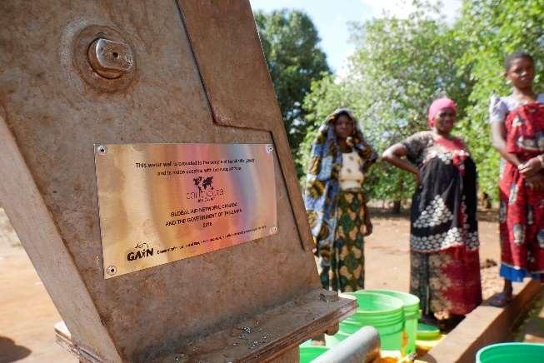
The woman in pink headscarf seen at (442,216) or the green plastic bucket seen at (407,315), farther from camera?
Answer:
That's the woman in pink headscarf.
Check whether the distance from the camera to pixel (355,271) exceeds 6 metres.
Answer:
Nope.
